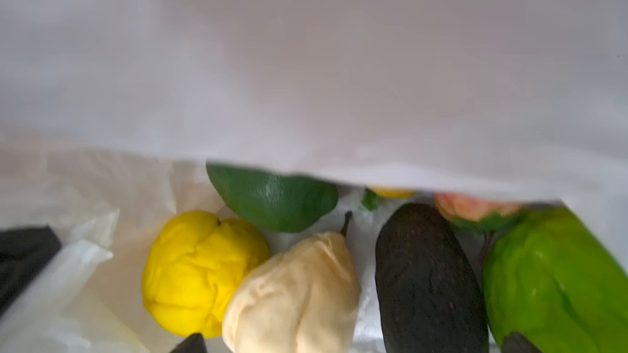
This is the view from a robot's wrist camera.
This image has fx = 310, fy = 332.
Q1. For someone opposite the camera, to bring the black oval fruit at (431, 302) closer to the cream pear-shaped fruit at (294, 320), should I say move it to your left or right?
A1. right

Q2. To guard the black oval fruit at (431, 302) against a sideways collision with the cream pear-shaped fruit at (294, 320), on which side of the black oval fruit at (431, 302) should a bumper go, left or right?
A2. left

